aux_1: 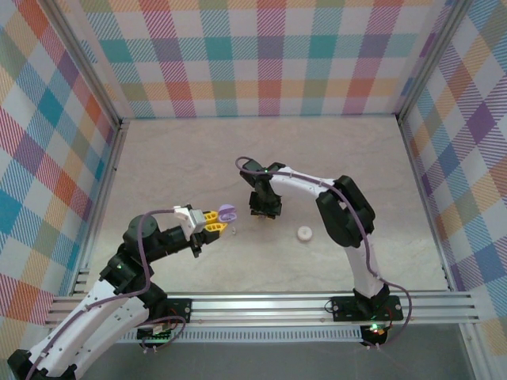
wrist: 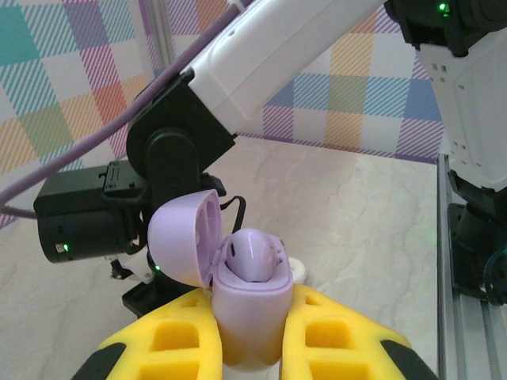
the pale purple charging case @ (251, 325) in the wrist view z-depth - 70 mm
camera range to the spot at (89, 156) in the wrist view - 739 mm
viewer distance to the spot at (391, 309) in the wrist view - 379 mm
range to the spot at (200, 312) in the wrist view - 73 mm
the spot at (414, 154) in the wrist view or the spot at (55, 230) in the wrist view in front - The spot at (55, 230) in the wrist view
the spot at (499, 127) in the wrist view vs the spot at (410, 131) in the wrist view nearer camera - The spot at (499, 127) in the wrist view
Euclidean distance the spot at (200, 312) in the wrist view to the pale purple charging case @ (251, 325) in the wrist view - 12 mm
